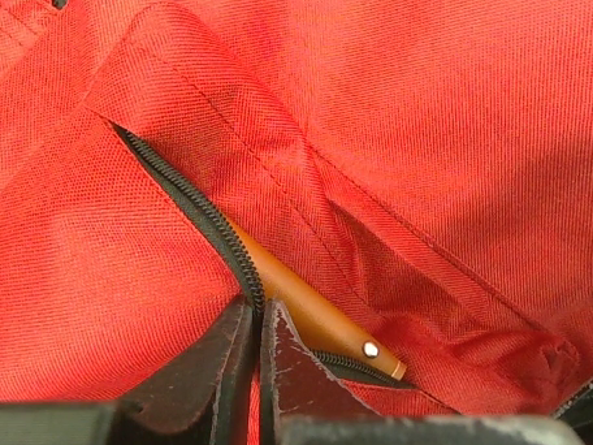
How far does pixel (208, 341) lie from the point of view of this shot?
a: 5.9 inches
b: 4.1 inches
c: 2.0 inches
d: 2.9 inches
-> b
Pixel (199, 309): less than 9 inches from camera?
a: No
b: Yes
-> b
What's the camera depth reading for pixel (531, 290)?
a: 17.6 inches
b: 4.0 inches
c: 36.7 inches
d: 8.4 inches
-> d
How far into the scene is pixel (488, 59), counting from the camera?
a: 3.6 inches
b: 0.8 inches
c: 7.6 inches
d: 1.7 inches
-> c
